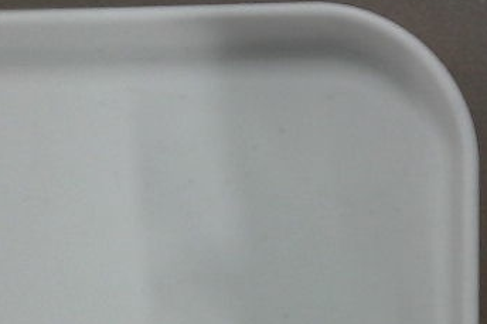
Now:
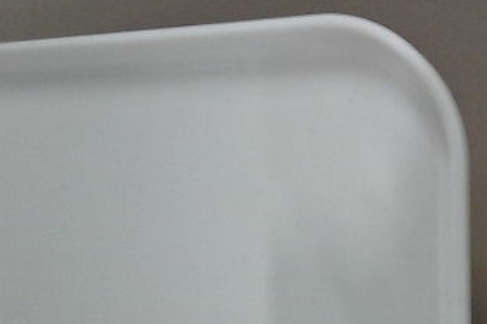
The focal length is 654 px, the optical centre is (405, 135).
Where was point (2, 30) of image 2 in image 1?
out of view
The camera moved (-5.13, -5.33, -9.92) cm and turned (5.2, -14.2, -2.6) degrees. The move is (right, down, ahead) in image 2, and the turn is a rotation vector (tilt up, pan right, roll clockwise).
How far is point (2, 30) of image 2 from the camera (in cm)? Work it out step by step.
In image 1: out of view, so can't triangulate
Depth by eye ≈ 35.3 cm
